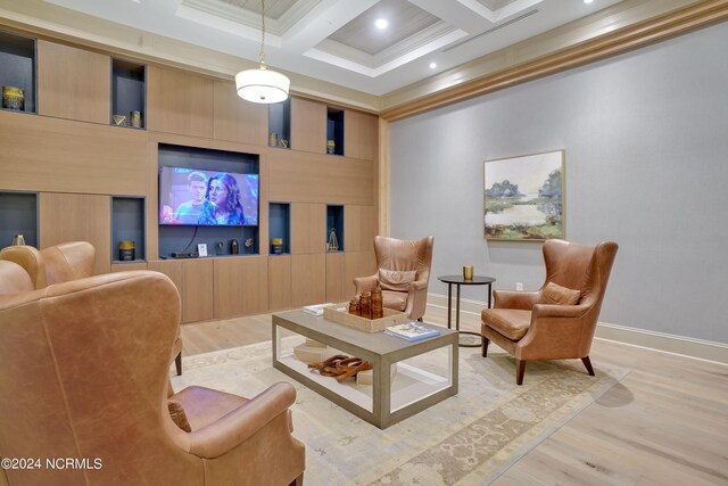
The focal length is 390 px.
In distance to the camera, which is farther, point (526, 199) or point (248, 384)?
point (526, 199)

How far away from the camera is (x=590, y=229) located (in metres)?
4.10

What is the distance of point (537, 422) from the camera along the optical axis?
7.68ft

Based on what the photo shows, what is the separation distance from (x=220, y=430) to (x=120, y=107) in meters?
4.61

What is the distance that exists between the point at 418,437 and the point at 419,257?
8.43 ft

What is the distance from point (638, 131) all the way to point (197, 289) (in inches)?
198

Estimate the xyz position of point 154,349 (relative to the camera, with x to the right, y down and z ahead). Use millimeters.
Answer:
(-519, 265, 963)

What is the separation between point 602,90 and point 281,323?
3.93 m

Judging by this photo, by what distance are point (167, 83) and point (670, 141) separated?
5.24 metres

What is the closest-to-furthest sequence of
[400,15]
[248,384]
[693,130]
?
[248,384] → [693,130] → [400,15]

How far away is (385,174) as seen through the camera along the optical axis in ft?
21.2

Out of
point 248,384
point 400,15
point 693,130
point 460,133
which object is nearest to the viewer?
point 248,384

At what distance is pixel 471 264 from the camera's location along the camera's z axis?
17.1 ft

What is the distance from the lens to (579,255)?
3.30 meters

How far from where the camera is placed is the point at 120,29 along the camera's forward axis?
13.4 ft

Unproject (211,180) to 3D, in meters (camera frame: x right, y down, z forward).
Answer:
(-1.92, -0.78, 4.88)

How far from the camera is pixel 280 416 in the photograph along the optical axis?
4.66 ft

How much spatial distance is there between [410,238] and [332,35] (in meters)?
3.02

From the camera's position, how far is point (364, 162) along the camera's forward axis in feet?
20.8

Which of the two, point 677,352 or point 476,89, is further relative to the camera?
point 476,89

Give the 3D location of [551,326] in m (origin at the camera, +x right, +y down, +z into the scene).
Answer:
(1.39, 0.62, 2.89)

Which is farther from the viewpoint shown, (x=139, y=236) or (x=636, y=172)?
(x=139, y=236)

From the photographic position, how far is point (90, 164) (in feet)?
13.3
